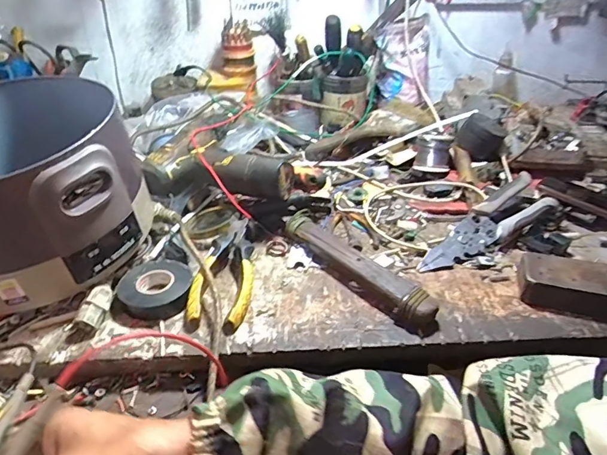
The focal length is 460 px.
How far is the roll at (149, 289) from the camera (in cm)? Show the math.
Opposite edges: (115, 290), (189, 289)
True span parallel to the image plane ≈ 7.6 cm
Span in the image = √((189 - 115)² + (290 - 289)²) = 74 px
Distance = focal length · true span / span in the image = 460 · 7.6 / 74 = 47.2 cm
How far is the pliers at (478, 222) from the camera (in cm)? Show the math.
Opposite edges: (416, 268), (531, 181)
True span parallel to the image plane ≈ 17.3 cm
Span in the image = √((531 - 416)² + (268 - 181)²) = 144 px
Distance = focal length · true span / span in the image = 460 · 17.3 / 144 = 55.3 cm
